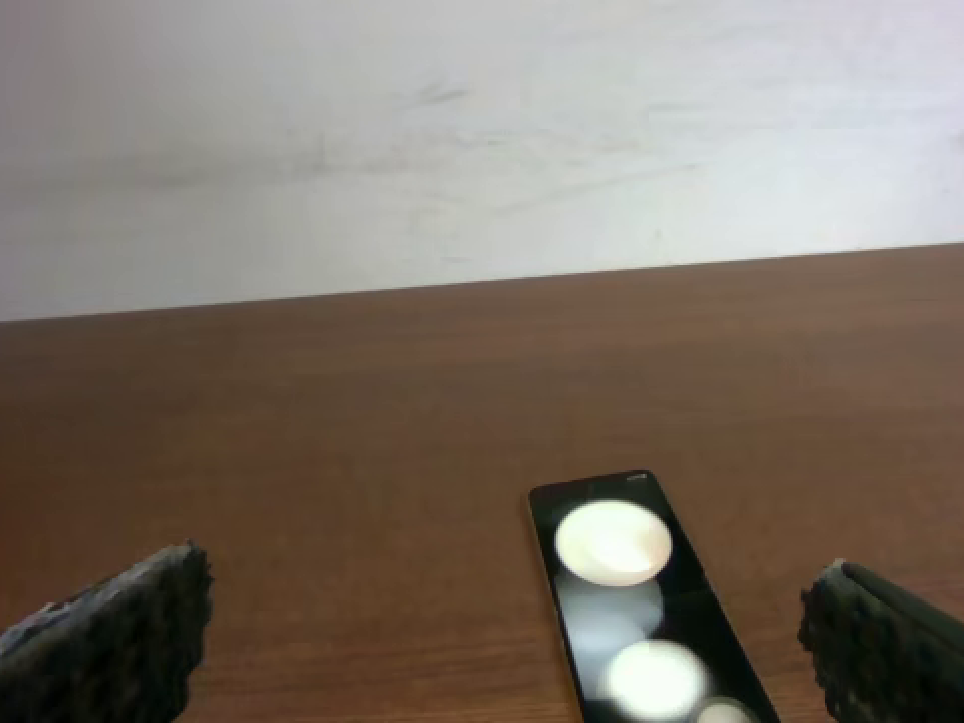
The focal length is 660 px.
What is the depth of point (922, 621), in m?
0.075
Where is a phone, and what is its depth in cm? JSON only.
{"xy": [661, 669], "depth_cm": 25.8}
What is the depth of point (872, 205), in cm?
59.5
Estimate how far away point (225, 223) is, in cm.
58.9
